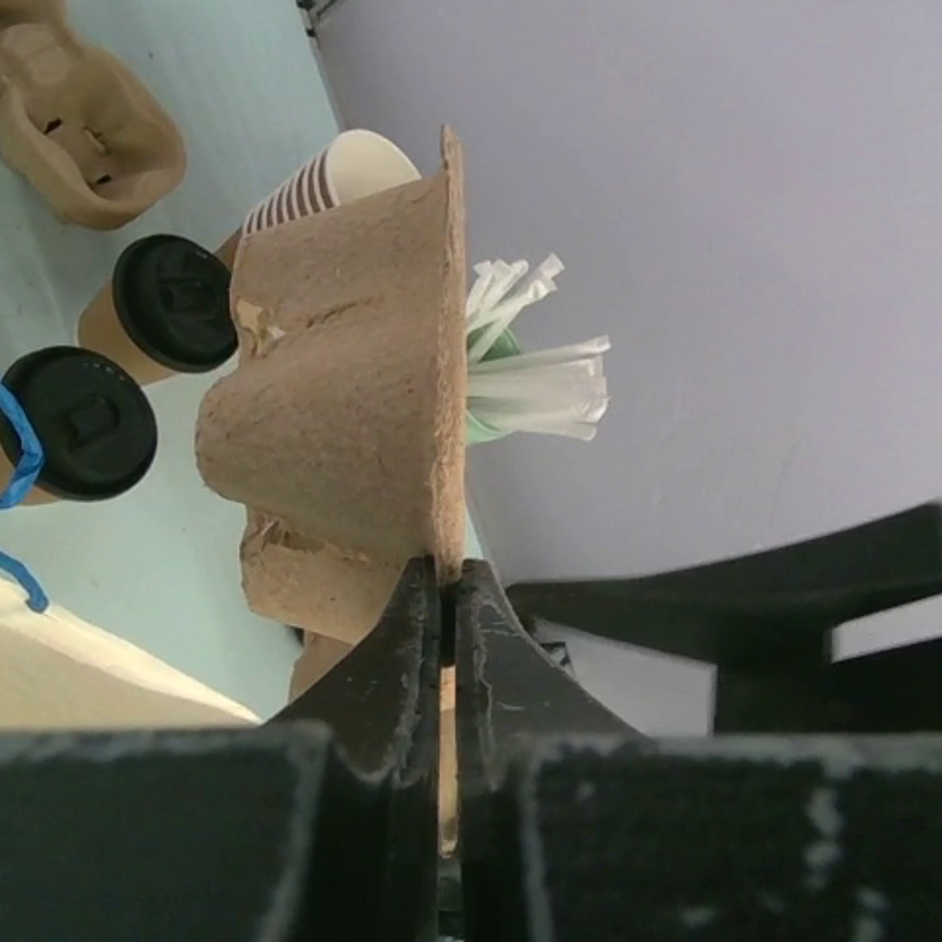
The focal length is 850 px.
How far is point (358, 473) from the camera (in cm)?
14.2
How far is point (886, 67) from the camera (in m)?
0.608
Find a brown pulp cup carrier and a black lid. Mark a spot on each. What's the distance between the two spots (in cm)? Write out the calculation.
Brown pulp cup carrier: at (83, 126), depth ≈ 57.8 cm
Black lid: at (83, 401), depth ≈ 45.9 cm
Difference across the image ≈ 20.7 cm
Depth difference = 57.8 − 45.9 = 11.9 cm
Total distance = √(difference across the image² + depth difference²) = √(20.7² + 11.9²) = 23.9 cm
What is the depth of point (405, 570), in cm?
13.6
